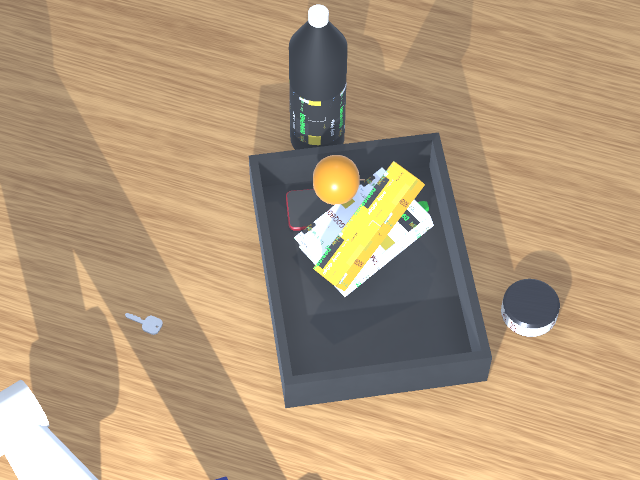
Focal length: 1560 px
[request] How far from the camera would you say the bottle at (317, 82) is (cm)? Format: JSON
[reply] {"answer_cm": 234}
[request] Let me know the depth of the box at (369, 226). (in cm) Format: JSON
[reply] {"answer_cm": 229}
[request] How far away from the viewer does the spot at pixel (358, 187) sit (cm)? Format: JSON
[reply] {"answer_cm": 238}
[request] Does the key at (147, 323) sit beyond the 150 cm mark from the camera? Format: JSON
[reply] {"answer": true}
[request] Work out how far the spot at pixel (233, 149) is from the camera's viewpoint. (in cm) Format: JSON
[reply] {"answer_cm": 252}
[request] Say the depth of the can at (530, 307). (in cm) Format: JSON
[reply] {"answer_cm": 233}
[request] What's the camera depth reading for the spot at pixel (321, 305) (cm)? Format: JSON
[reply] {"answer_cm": 236}
